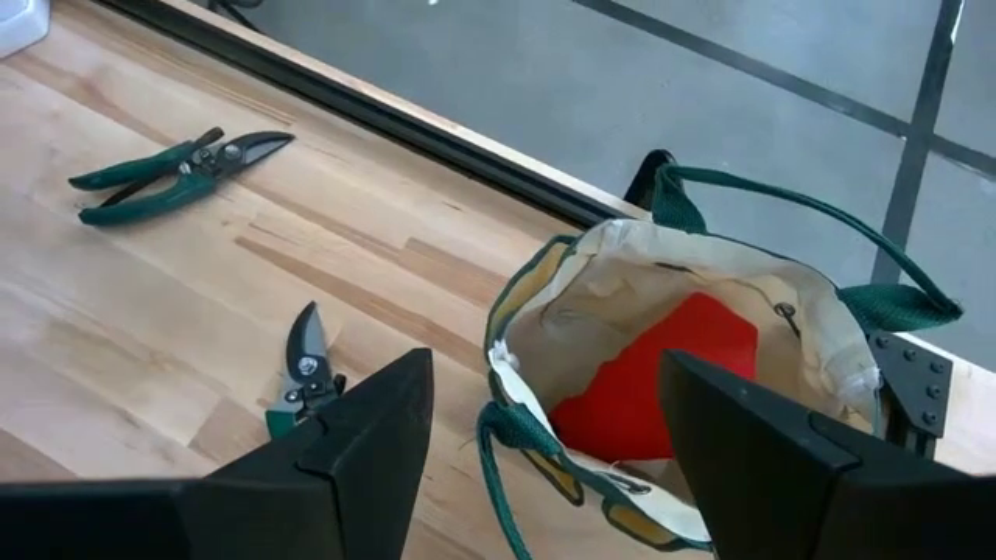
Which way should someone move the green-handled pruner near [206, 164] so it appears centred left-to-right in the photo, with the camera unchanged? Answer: Right.
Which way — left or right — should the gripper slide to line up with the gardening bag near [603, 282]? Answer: Right.
